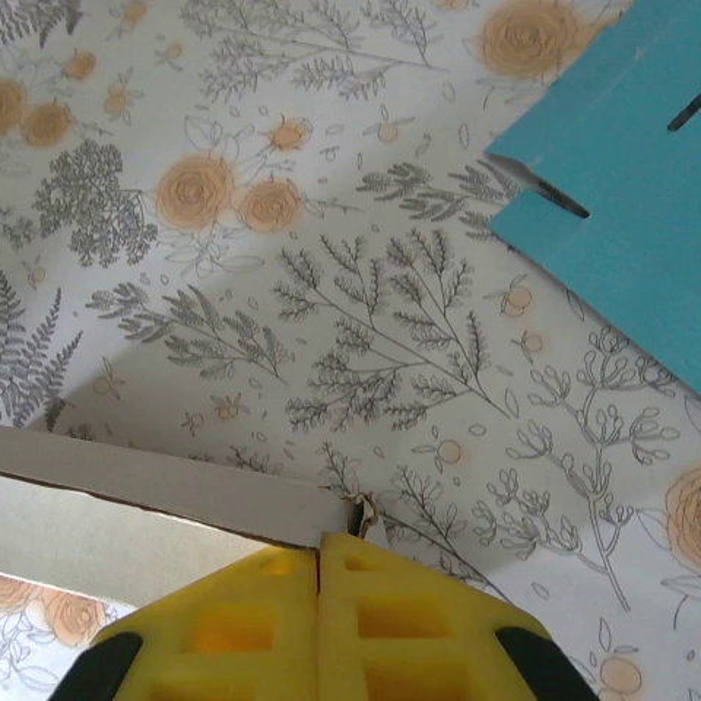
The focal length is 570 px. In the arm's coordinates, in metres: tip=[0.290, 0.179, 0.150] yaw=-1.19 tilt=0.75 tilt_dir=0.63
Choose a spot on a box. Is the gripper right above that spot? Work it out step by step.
Box: pixel (5, 497)
Spot straight below the gripper: (393, 538)
Offset right in the image ≈ -0.066 m
Offset up in the image ≈ 0.012 m
Image right, in the arm's axes = (cos(yaw), sin(yaw)) = (cos(-1.19), sin(-1.19)) = (0.372, -0.928)
Image up, in the arm's axes = (-sin(yaw), cos(yaw)) = (0.928, 0.372)
Move = offset right × image right + offset up × image up = -0.066 × (0.372, -0.928) + 0.012 × (0.928, 0.372) = (-0.013, 0.066) m
New position = tip + move = (0.290, 0.179) + (-0.013, 0.066) = (0.277, 0.245) m
Distance to move = √((-0.013)² + 0.066²) = 0.067 m
Lined up (within 0.02 m)? 0.067 ≥ 0.02, so no
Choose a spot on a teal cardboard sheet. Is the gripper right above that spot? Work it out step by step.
Teal cardboard sheet: pixel (671, 254)
Spot straight below the gripper: (393, 538)
Offset right in the image ≈ 0.109 m
Offset up in the image ≈ 0.098 m
Image right, in the arm's axes = (cos(yaw), sin(yaw)) = (cos(-1.19), sin(-1.19)) = (0.372, -0.928)
Image up, in the arm's axes = (-sin(yaw), cos(yaw)) = (0.928, 0.372)
Move = offset right × image right + offset up × image up = 0.109 × (0.372, -0.928) + 0.098 × (0.928, 0.372) = (0.131, -0.065) m
New position = tip + move = (0.290, 0.179) + (0.131, -0.065) = (0.421, 0.114) m
Distance to move = √(0.131² + (-0.065)²) = 0.146 m
Lined up (within 0.02 m)? 0.146 ≥ 0.02, so no
